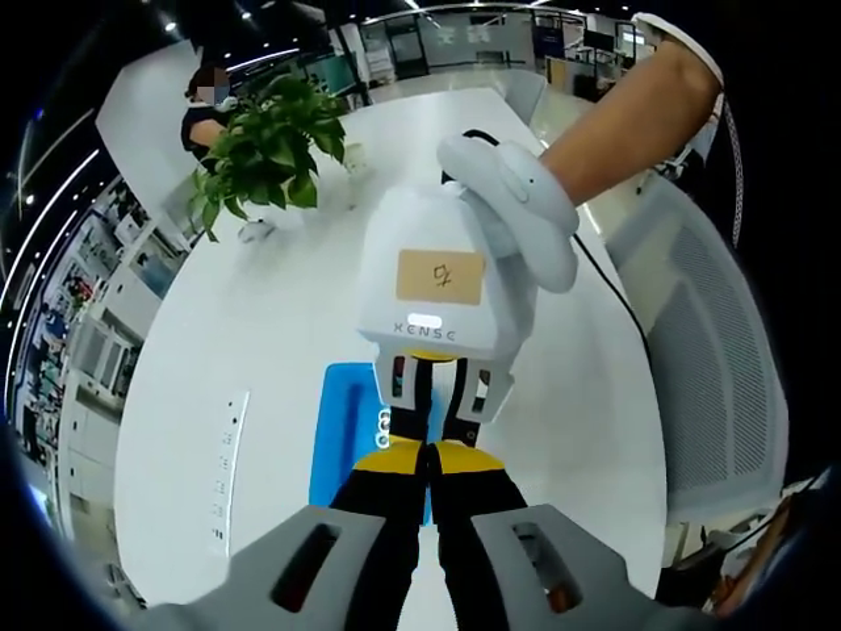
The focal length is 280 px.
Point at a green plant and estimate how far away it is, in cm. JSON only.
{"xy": [260, 157], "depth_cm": 34.9}
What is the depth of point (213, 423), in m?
0.33
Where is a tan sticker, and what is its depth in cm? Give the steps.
Position in the image: (430, 276)
Opposite edges: (398, 274), (482, 279)
Span in the image = √((482 − 398)² + (279 − 274)²) = 84 px
True span ≈ 2.5 cm
Depth = focal length × true span ÷ span in the image = 280 × 2.5 ÷ 84 = 8.3 cm
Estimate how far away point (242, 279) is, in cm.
52.1
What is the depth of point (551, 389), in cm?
28.8
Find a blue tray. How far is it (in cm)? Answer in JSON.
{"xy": [348, 413], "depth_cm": 31.2}
